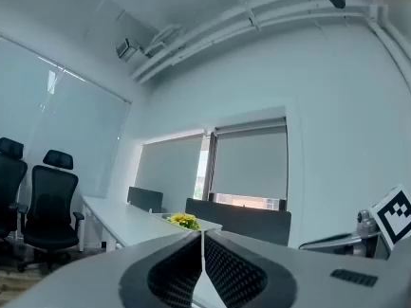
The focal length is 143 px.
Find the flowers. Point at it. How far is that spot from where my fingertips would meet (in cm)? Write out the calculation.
Where the fingertips would meet: pixel (210, 228), depth ≈ 11.0 cm
Flowers: pixel (183, 222), depth ≈ 73.4 cm
Ahead = object depth - fingertip depth = 73.4 - 11.0 = 62.4 cm
Right of the fingertips ≈ -9.9 cm
Down from the fingertips ≈ 26.9 cm
Total distance = √(ahead² + right² + down²) = √(62.4² + (-9.9)² + 26.9²) = 68.7 cm
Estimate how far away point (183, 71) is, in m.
1.972
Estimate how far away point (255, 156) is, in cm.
119.0
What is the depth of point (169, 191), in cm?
160.8
